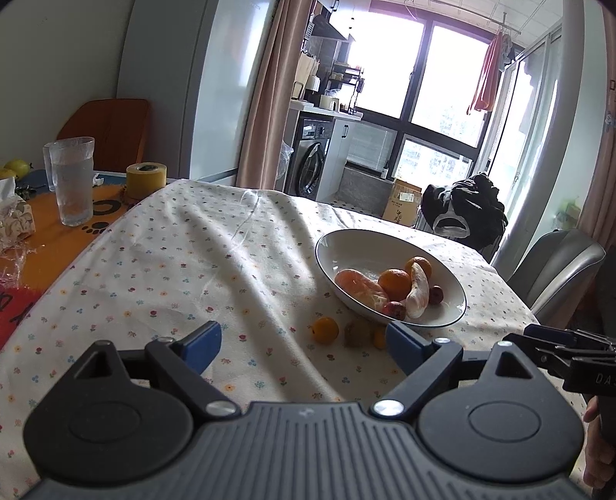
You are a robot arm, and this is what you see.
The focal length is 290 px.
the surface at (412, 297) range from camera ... 0.290 meters.
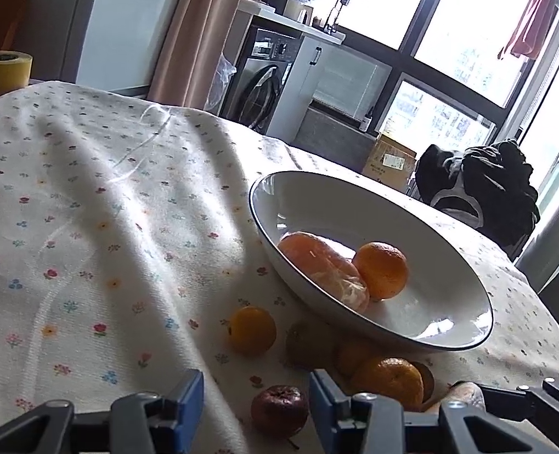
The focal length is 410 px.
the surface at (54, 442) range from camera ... 0.065 meters.
